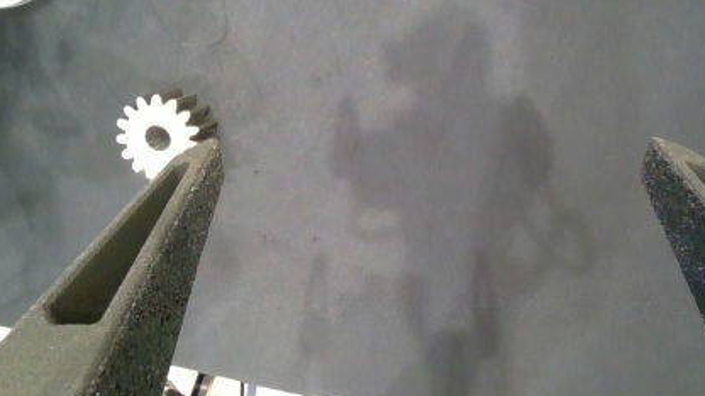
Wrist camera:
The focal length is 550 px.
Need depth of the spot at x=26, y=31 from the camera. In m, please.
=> approx. 0.346 metres
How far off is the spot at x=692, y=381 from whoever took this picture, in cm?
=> approx. 35.6 centimetres
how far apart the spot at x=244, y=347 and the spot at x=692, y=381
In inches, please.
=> approx. 12.0 inches
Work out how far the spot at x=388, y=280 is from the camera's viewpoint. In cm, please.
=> approx. 36.4 centimetres
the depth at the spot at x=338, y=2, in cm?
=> approx. 31.5 centimetres
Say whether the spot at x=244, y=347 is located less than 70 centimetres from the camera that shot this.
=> yes
